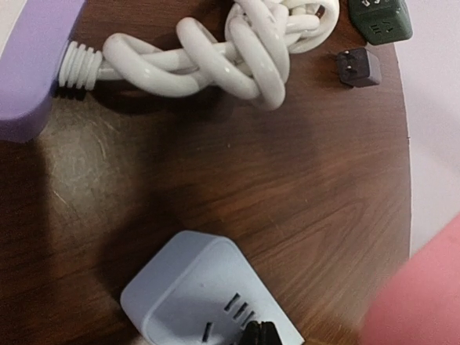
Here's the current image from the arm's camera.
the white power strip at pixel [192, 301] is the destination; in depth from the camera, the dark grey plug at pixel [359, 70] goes closer
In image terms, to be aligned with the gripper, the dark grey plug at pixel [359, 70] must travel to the left.
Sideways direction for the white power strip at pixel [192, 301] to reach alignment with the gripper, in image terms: right.
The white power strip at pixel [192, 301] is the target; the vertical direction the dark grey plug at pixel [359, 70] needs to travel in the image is down.
